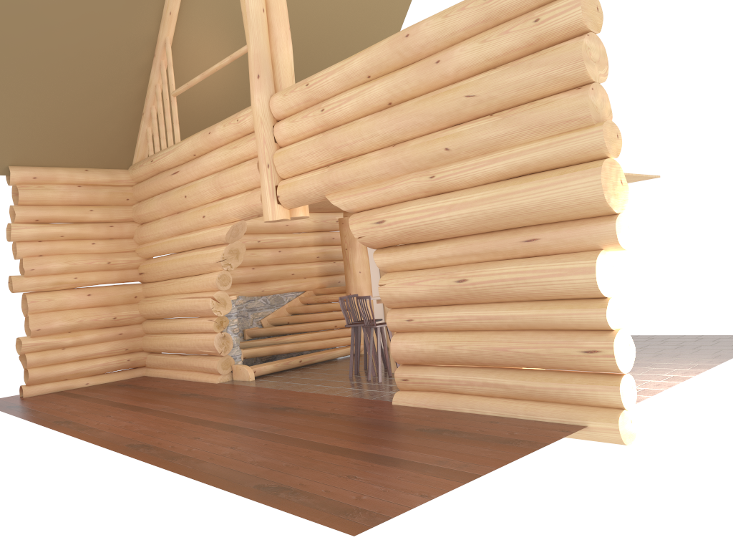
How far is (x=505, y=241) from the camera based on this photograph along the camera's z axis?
6678 millimetres

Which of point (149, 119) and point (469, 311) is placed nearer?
point (469, 311)

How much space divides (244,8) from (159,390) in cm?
647

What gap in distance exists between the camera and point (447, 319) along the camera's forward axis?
7.23 metres

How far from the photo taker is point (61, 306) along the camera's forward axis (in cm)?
1248

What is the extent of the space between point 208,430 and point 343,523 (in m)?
3.67

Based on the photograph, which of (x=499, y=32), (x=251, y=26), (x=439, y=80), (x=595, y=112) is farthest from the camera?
(x=251, y=26)

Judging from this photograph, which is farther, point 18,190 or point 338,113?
point 18,190

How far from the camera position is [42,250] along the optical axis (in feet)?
40.3

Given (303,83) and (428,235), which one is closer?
(428,235)

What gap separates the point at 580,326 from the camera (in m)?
6.06

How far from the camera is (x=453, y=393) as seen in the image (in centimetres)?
731

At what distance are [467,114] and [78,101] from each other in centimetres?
850

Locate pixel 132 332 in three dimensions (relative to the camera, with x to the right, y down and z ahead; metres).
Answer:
(-4.92, 1.21, 13.33)

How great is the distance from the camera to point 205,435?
23.6 ft

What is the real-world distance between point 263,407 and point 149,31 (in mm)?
7810

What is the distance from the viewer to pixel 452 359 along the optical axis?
7210 mm

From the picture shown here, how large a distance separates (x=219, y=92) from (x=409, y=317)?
8387 mm

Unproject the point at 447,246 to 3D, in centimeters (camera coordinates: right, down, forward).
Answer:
(93, -32, 728)

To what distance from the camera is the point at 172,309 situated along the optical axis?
12.2 meters

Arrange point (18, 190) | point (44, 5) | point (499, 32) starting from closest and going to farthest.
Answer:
point (499, 32)
point (44, 5)
point (18, 190)

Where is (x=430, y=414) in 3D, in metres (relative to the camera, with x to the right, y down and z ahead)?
(0.72, 1.56, 7.11)

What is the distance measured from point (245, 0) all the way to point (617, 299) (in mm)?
7043
